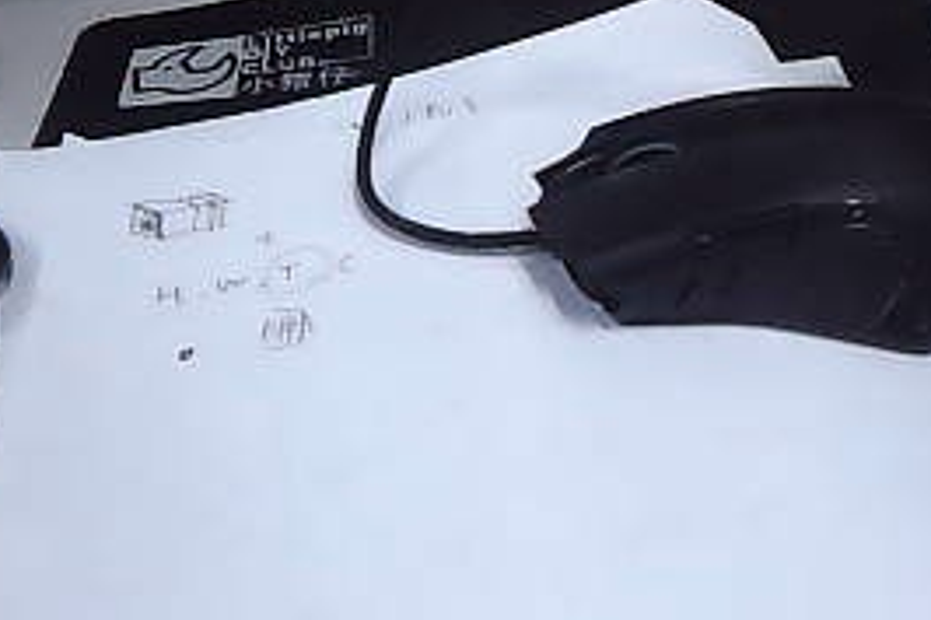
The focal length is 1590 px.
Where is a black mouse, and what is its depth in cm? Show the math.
Pixel: (838, 211)
Endpoints: (798, 330), (822, 89)
Apparent size = √((822 - 798)² + (330 - 89)²) = 242 px
True size ≈ 5.6 cm
Depth = focal length × true size / apparent size = 1590 × 5.6 / 242 = 36.8 cm
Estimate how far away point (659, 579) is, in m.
0.293
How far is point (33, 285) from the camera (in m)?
0.383
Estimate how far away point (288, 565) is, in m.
0.302
